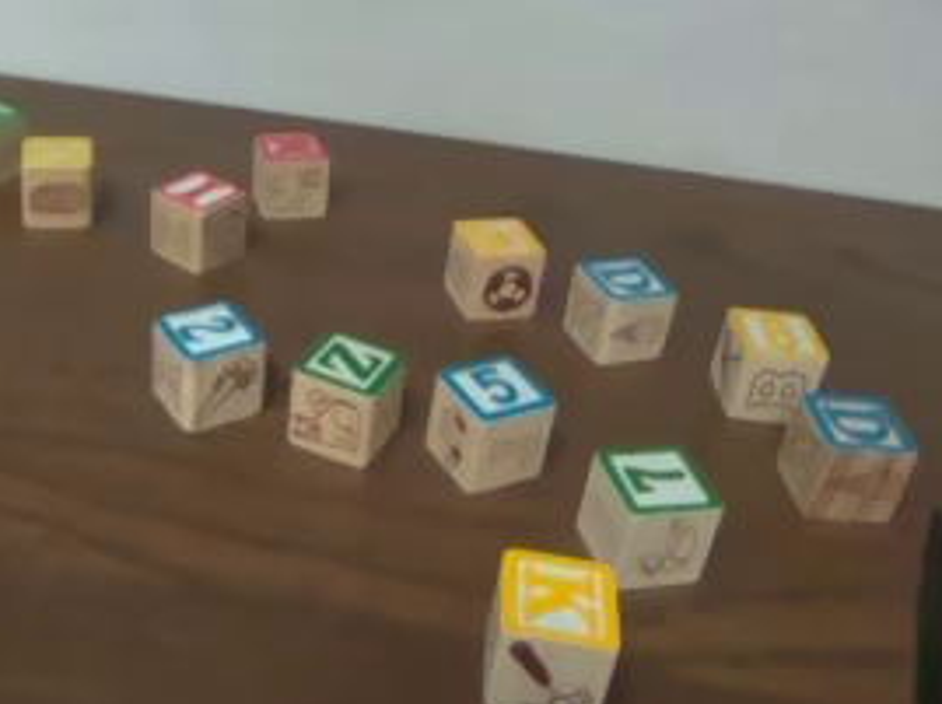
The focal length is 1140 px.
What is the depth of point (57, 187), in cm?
48.9
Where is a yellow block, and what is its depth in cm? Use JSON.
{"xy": [558, 590], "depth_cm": 29.8}
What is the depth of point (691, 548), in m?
0.34
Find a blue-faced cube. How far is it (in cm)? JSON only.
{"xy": [845, 446], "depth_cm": 36.2}
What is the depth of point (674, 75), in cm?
58.8
